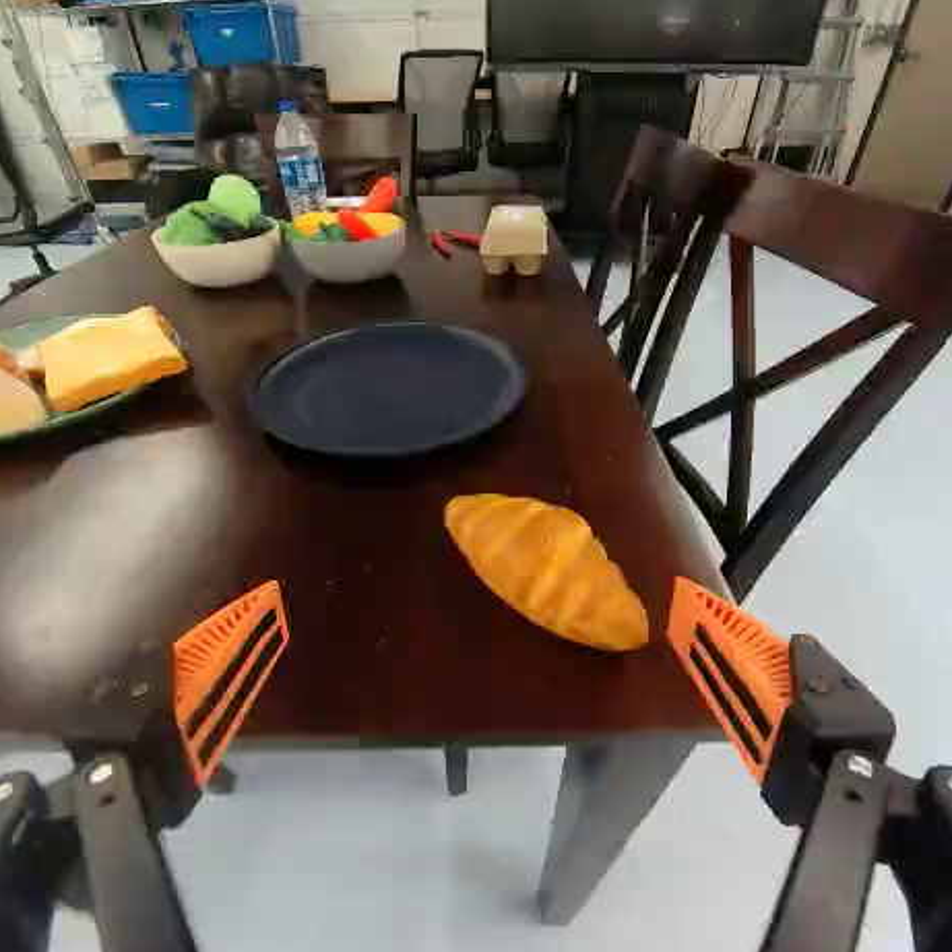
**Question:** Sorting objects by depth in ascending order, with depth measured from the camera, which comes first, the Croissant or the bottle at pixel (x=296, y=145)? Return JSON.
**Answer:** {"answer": "the Croissant"}

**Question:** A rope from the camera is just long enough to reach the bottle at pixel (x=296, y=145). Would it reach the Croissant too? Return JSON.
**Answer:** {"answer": "yes"}

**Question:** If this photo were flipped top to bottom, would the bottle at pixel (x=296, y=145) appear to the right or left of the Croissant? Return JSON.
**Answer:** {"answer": "left"}

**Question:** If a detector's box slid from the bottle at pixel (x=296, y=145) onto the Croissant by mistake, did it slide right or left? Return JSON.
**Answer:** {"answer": "right"}

